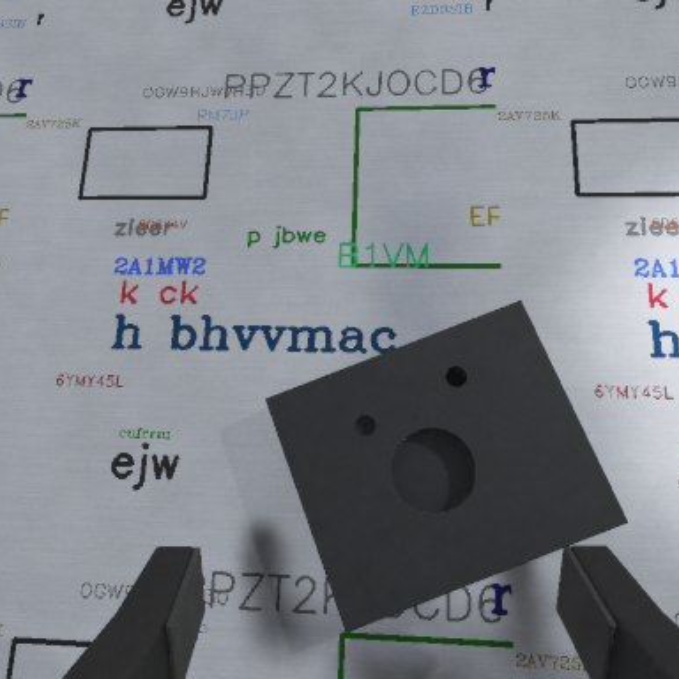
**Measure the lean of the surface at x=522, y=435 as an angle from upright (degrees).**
approximately 90 degrees

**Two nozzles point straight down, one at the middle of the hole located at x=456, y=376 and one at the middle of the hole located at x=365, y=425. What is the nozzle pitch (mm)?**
approximately 31mm

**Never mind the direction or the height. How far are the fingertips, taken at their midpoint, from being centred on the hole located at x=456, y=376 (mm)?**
approximately 58mm

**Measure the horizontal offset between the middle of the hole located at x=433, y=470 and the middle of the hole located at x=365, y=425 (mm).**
approximately 23mm

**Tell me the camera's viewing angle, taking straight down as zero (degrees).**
approximately 15 degrees

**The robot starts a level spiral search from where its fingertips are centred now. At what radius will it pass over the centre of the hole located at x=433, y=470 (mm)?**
approximately 30mm

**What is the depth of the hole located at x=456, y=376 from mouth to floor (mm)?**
approximately 9mm

